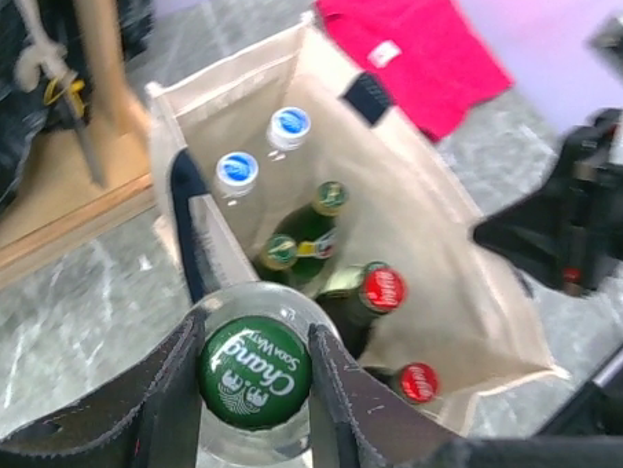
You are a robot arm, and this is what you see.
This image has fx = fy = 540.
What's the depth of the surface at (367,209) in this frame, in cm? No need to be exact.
The surface at (367,209) sits about 52 centimetres away.
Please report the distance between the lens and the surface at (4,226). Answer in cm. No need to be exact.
The depth is 56 centimetres.
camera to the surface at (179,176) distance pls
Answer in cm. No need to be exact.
Approximately 37 centimetres.
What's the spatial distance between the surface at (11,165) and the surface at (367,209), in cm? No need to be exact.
They're about 32 centimetres apart.
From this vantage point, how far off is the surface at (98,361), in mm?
The camera is 540 millimetres from the surface at (98,361).
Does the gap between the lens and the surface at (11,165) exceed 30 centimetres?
yep
